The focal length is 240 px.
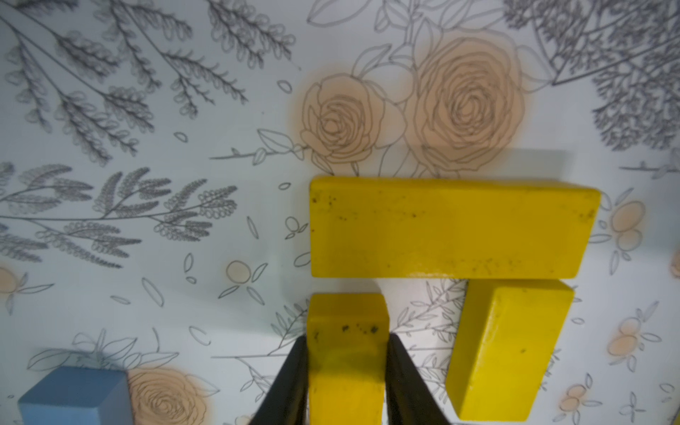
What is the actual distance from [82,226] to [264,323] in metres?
0.073

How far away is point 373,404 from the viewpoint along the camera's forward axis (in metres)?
0.093

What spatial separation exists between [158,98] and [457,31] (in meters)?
0.095

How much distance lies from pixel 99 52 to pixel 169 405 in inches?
5.29

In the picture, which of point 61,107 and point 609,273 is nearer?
point 61,107

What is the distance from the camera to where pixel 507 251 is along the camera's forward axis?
7.8 centimetres

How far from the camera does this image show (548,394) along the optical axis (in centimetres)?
11.6

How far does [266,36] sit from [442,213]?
7.3 centimetres

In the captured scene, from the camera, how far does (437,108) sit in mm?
79

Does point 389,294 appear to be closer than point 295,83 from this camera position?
No

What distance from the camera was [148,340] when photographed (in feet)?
0.327

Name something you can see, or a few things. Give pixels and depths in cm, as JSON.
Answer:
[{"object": "short yellow block", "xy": [508, 353], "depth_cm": 9.0}, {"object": "light blue block", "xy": [74, 395], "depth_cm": 9.3}, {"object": "held yellow block", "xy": [346, 316], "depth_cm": 8.5}, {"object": "long yellow block", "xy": [449, 228], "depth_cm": 7.5}]

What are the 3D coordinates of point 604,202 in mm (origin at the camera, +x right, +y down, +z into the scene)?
(99, -3, 90)

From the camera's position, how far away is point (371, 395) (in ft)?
0.301

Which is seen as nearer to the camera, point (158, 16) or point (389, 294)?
point (158, 16)

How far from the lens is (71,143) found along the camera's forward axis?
3.06 inches

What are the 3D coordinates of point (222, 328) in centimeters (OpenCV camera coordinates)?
(-5.0, 4.6, 9.9)

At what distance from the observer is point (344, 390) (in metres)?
0.091
